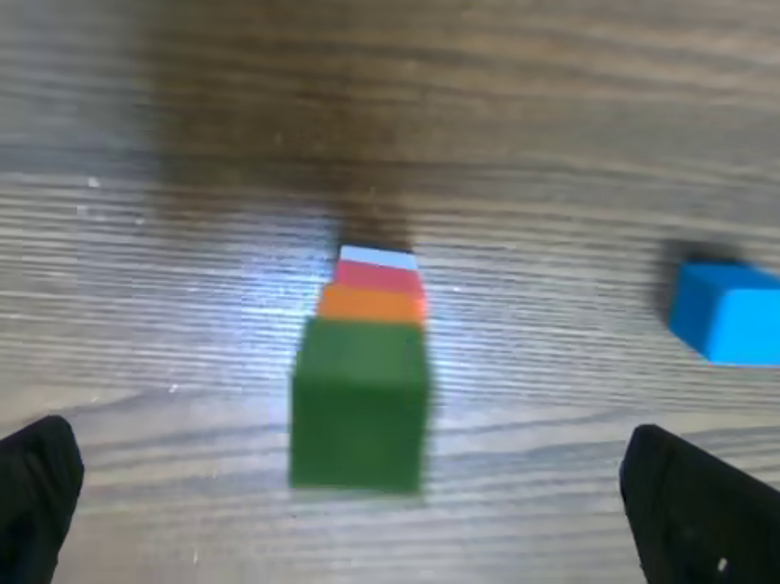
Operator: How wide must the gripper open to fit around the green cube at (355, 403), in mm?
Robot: 25
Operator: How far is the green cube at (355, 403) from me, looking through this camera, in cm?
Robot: 10.5
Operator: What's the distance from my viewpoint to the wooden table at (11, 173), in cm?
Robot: 19.2
